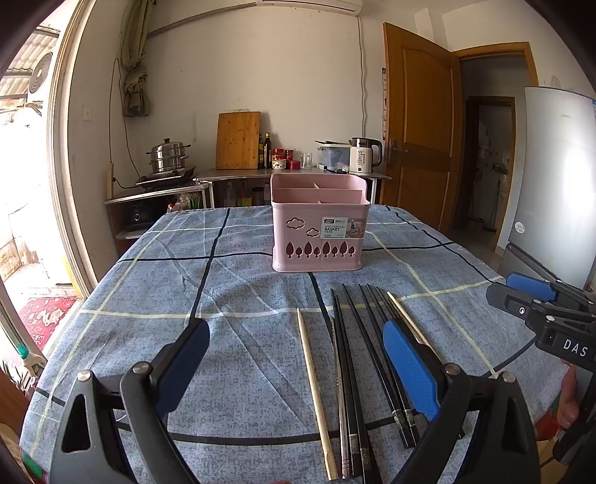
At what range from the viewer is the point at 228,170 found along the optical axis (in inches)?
57.20

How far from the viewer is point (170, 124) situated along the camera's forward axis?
1.34m

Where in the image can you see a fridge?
(555,179)

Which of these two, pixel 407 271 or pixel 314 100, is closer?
pixel 407 271

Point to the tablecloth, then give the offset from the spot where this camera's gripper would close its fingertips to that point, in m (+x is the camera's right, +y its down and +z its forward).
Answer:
(231,298), offset (-0.083, 0.021, 0.161)

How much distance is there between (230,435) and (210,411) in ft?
0.09

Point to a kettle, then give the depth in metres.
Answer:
(363, 155), 1.256 metres

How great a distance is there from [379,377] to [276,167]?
1.53 m

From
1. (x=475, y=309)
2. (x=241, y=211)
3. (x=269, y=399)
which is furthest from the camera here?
(x=241, y=211)

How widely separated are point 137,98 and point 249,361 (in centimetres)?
191.3

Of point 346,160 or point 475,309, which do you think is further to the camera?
point 346,160

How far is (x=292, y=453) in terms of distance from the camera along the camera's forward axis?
124mm

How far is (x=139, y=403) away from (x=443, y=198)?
6.858 ft

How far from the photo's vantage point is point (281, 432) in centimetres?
14.1

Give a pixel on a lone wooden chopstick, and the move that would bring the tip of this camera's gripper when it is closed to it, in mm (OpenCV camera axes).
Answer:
(311, 376), offset (16, 76, 59)

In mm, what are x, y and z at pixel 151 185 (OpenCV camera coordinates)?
(-860, -423, 1139)

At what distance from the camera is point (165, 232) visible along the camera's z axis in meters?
0.50

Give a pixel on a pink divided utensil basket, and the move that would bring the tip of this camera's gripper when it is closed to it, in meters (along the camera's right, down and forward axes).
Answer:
[318, 227], offset (0.036, -0.077, 0.204)

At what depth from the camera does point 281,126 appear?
59.57 inches

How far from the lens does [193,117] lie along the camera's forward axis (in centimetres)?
136.5

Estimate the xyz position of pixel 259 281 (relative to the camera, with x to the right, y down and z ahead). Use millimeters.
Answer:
(-49, 36, 324)

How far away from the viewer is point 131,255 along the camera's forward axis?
1.270ft
